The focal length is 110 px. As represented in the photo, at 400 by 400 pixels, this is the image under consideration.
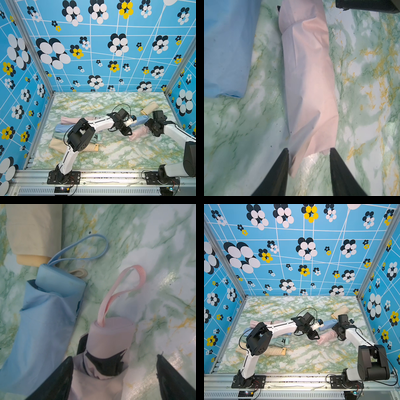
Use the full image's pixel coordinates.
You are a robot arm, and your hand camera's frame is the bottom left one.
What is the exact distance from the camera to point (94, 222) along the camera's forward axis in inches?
5.46

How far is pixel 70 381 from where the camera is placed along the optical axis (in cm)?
9.3

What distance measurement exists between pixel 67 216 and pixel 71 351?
177mm

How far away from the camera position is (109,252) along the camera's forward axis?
0.134 m

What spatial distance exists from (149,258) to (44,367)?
0.605 ft

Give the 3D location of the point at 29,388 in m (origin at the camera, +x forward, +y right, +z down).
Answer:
(0.161, -0.089, 0.107)

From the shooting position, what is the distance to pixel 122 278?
129 mm

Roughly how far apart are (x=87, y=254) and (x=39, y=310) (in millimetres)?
84

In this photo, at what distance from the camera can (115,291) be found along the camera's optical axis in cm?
13.4

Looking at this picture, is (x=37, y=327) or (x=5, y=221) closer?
(x=37, y=327)

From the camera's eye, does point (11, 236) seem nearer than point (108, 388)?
No

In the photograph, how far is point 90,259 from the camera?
14.5cm

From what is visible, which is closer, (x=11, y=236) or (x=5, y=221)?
(x=11, y=236)

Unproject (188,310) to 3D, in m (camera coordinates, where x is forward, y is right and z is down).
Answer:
(0.103, 0.095, 0.008)

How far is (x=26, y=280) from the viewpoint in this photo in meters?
0.193

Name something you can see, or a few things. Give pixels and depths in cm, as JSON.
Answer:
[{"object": "pink umbrella", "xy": [111, 338], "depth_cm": 8.8}, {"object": "beige sleeve", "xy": [34, 229], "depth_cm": 13.1}]

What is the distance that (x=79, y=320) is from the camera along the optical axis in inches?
6.26

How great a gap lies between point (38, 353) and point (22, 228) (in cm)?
13.6
